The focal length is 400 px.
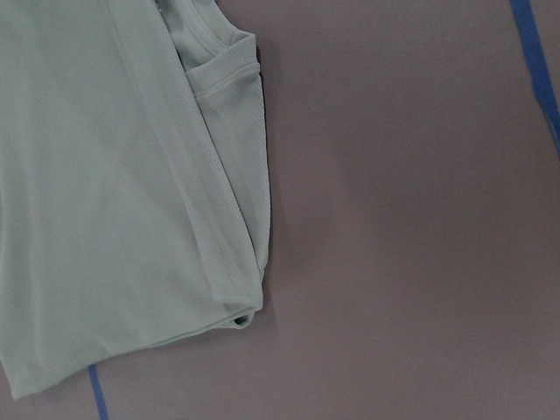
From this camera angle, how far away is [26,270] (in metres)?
0.382

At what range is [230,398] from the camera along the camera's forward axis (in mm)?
314

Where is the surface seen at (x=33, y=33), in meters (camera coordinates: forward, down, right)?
(0.367, -0.160, -0.226)

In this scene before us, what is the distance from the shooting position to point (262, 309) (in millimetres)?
303

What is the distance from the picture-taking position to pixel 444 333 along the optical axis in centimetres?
25.8

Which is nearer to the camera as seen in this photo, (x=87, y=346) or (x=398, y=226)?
(x=398, y=226)

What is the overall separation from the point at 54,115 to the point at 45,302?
172 millimetres

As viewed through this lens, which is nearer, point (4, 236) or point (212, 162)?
point (212, 162)

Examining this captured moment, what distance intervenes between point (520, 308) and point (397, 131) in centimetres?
13.1

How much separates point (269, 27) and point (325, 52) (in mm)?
47

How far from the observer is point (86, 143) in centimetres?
35.1

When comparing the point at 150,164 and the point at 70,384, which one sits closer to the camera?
the point at 150,164

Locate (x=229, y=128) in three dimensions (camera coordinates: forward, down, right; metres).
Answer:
(0.303, -0.060, -0.039)

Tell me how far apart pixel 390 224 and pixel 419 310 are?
0.192 feet

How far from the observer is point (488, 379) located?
25.1 centimetres

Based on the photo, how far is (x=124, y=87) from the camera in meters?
0.334

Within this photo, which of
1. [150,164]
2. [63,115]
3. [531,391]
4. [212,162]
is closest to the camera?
[531,391]

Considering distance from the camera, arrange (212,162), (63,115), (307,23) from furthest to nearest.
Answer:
(63,115)
(212,162)
(307,23)

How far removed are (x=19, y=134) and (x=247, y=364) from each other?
11.69 inches

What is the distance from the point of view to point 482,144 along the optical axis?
247 mm

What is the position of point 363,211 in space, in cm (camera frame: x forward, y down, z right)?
(27.2, 0.2, 5.5)

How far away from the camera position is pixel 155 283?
33.3 cm

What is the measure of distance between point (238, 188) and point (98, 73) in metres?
0.163
